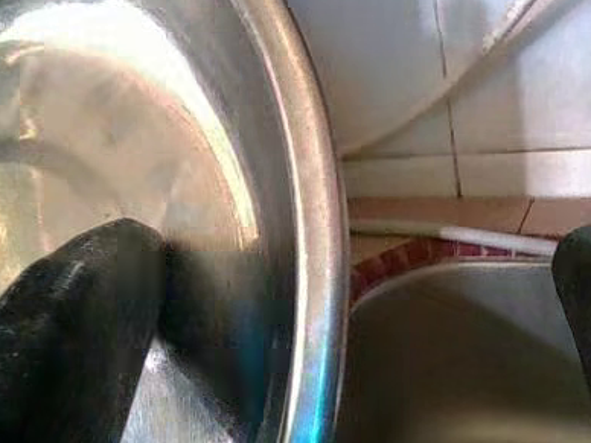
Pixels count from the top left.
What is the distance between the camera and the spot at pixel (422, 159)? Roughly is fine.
roughly 19 inches

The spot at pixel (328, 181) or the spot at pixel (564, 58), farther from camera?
the spot at pixel (564, 58)

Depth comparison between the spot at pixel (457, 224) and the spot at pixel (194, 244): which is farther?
the spot at pixel (457, 224)

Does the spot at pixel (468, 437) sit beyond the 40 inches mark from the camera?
no

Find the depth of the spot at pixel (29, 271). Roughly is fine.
roughly 3 inches

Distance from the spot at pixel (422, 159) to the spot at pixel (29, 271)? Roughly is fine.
roughly 17 inches

